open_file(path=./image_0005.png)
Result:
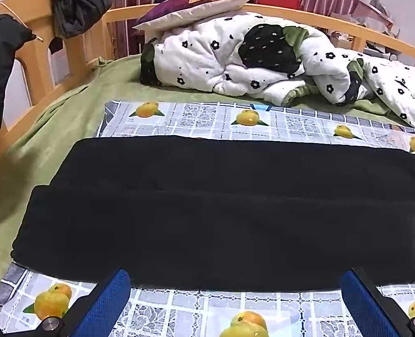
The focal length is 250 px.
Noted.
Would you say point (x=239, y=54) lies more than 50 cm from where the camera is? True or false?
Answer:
true
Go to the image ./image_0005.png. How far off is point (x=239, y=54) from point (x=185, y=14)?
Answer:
Roughly 21.3 cm.
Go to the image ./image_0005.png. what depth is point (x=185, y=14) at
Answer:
About 65.2 cm.
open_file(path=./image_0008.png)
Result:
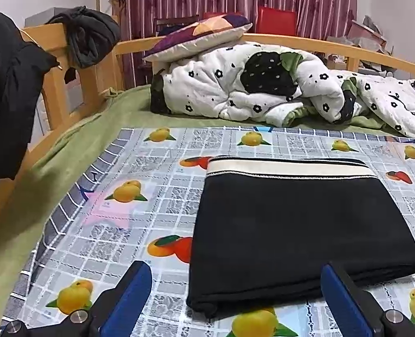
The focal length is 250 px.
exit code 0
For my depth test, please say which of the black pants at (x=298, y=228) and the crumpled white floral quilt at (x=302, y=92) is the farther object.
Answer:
The crumpled white floral quilt is further.
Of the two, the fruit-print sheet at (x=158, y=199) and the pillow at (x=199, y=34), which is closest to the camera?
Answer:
Looks like the fruit-print sheet.
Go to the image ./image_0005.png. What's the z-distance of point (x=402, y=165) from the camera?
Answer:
Maybe 46.3 cm.
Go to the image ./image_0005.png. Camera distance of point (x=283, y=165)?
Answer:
It's roughly 45.6 cm from the lens.
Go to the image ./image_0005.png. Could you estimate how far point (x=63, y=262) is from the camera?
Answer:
Looks like 28.8 cm.
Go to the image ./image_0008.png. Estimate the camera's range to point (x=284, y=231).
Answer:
The depth is 33.1 cm.
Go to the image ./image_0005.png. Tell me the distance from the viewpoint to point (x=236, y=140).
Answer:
Depth: 51.3 cm.
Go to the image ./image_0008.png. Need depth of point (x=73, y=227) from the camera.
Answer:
Its depth is about 40.6 cm.
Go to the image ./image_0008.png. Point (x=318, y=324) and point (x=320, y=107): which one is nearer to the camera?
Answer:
Point (x=318, y=324) is closest.
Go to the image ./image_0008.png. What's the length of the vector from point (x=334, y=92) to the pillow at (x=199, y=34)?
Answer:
45.3 cm or so.
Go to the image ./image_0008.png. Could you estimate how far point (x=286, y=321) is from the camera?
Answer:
Depth: 24.9 cm.
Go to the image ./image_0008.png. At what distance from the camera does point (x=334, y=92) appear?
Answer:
I'd estimate 64.4 cm.
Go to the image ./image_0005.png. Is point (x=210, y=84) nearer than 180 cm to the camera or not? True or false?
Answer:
true
